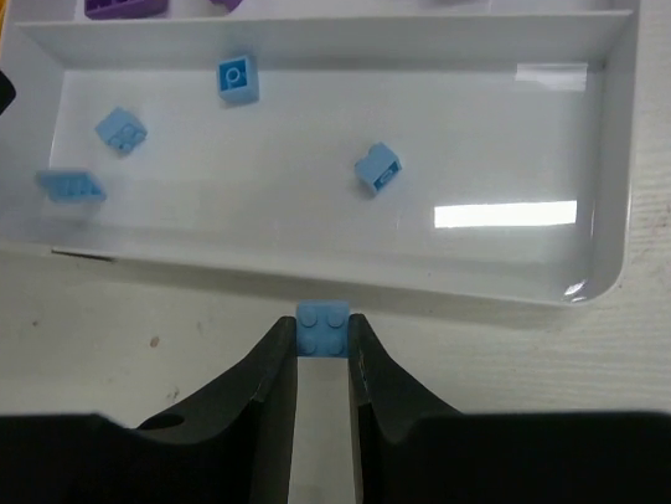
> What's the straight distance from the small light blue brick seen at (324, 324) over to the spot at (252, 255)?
About 8.8 centimetres
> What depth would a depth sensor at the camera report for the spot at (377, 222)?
About 21.0 centimetres
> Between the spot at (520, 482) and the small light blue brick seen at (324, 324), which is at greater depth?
The small light blue brick seen at (324, 324)
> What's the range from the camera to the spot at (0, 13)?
About 24.5 centimetres
